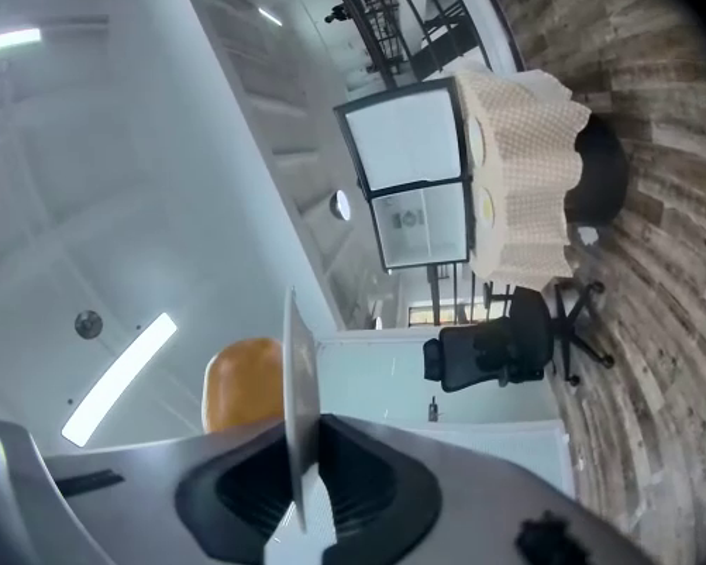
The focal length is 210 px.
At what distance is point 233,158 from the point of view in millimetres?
1744

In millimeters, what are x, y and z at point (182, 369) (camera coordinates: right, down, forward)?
(-2078, 1053, 1967)

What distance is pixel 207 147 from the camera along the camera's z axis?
5.607ft

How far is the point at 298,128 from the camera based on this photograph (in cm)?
450.8

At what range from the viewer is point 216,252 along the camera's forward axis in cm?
245.6

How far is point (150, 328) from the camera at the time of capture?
1.152 m

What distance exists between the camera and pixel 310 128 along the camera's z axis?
4.673 metres

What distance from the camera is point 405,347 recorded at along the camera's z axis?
2.147 meters

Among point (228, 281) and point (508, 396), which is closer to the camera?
point (508, 396)

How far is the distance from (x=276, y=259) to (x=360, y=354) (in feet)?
4.652

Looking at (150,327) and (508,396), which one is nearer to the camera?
(150,327)

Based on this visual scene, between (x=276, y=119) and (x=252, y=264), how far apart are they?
379.4 cm

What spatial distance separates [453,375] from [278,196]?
2117 mm

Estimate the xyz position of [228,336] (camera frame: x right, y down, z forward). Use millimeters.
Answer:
(-1820, 775, 2734)

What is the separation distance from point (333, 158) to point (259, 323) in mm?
4544

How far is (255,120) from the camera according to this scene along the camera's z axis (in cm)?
163.3

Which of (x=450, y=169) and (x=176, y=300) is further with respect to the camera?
(x=176, y=300)

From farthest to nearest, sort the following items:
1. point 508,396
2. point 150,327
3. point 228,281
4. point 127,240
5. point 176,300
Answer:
point 228,281
point 176,300
point 127,240
point 508,396
point 150,327

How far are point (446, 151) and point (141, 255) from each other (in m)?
2.929

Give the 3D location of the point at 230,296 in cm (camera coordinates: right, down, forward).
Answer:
(-181.9, 18.4, 283.8)

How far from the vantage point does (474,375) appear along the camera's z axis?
1352 millimetres

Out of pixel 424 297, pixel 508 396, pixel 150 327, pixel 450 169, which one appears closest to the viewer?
pixel 450 169

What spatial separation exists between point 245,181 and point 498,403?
296.0 centimetres
